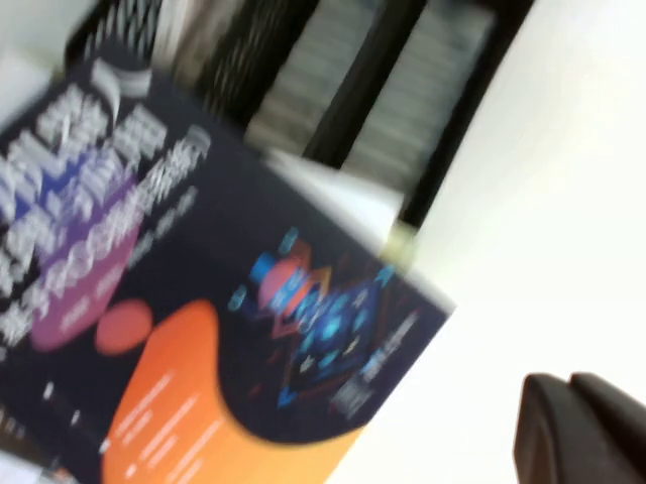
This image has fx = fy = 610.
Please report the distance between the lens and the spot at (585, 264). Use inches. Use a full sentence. From where the picture was taken, the spot at (585, 264) is about 18.9 inches away.
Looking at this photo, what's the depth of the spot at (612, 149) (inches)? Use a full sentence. The z-distance from the camera to the spot at (612, 149) is 20.3 inches.
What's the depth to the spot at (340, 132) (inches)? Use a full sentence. The camera sees the spot at (340, 132) at a depth of 18.3 inches.
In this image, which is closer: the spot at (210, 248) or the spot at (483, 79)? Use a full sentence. For the spot at (210, 248) versus the spot at (483, 79), closer to the camera is the spot at (210, 248).
